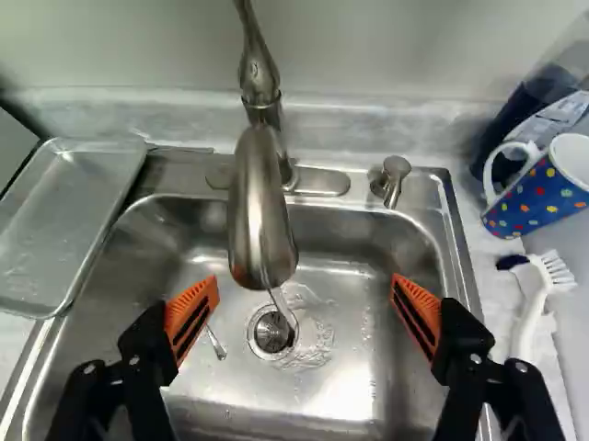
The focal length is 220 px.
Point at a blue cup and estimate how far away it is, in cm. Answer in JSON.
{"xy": [538, 197], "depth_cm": 26.0}
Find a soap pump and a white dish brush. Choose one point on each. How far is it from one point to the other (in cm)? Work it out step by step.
Soap pump: at (393, 179), depth ≈ 35.1 cm
White dish brush: at (534, 299), depth ≈ 28.7 cm
Difference across the image ≈ 24.1 cm
Depth difference = 35.1 - 28.7 = 6.4 cm
Total distance = √(difference across the image² + depth difference²) = √(24.1² + 6.4²) = 24.9 cm
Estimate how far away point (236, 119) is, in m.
0.392
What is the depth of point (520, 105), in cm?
26.3
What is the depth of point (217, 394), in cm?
44.6
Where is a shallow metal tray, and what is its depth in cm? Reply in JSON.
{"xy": [74, 216], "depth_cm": 37.9}
